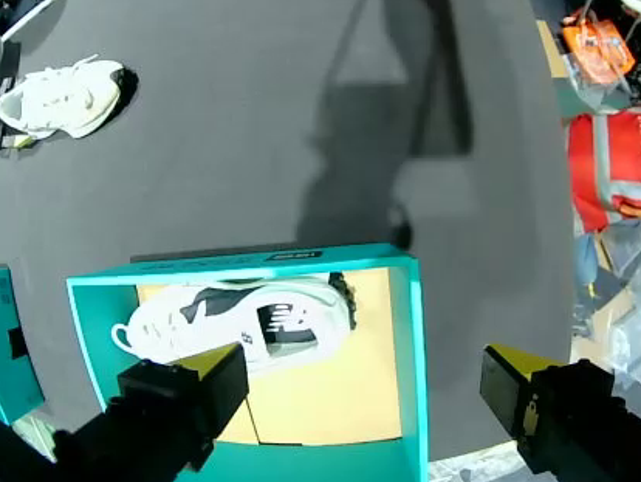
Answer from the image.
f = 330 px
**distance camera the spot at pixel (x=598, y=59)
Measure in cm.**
roughly 96.2cm

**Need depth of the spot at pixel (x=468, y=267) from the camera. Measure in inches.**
roughly 15.4in

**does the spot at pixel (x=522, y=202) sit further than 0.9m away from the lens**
no

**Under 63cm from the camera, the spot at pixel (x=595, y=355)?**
no

